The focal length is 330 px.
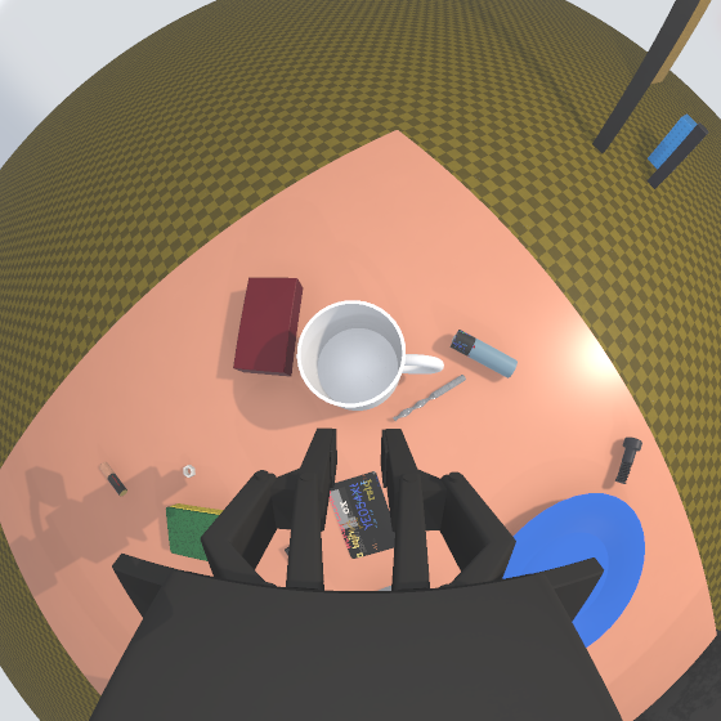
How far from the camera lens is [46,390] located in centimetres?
107.8

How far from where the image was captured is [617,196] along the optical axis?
3.499ft

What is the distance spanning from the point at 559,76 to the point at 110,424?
258.0 centimetres

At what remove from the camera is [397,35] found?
1376 millimetres

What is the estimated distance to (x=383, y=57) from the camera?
1317 millimetres

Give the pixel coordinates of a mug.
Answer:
(357,355)

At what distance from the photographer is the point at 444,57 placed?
4.261 feet

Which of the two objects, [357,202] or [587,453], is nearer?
[587,453]

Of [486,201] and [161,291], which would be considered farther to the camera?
[486,201]

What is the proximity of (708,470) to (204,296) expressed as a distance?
184.9cm

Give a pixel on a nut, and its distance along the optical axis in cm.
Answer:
[186, 471], 32.9 cm

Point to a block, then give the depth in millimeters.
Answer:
(268,326), 327 millimeters

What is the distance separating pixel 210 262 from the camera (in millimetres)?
380

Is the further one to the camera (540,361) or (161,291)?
(161,291)

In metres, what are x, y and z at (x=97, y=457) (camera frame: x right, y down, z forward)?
(-0.362, 0.134, 0.343)

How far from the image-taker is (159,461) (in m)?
0.337

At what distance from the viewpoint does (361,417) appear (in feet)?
1.091

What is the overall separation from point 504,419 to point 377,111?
148.7 cm

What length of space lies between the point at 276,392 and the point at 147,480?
0.209 meters

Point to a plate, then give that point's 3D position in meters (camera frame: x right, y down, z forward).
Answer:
(580, 540), at (0.251, 0.206, 0.284)

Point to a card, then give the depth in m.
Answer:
(362,515), 0.313 m

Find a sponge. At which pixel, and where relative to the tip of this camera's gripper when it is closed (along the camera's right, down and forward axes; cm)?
(188, 528), offset (-18.6, 14.3, 14.9)

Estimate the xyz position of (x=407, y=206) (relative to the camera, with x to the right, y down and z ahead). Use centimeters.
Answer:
(5.8, -18.8, 37.5)
